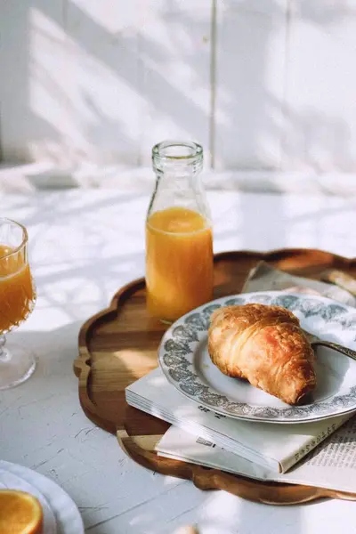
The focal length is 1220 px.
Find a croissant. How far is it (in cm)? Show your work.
Position in the image: (263, 350)
Endpoints: (212, 314), (315, 385)
Size in pixels = √((315 − 212)² + (385 − 314)²) = 125 px
Real size ≈ 11.3 cm
Depth = focal length × real size ÷ size in pixels = 1220 × 11.3 ÷ 125 = 110.3 cm
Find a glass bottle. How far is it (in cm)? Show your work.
Position in the image: (178, 233)
Endpoints: (176, 319), (178, 141)
Size in pixels = √((178 − 176)² + (319 − 141)²) = 178 px
Real size ≈ 18.0 cm
Depth = focal length × real size ÷ size in pixels = 1220 × 18.0 ÷ 178 = 123.4 cm
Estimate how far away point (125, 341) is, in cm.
121.5
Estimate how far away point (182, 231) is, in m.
1.23
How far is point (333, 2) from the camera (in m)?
1.52
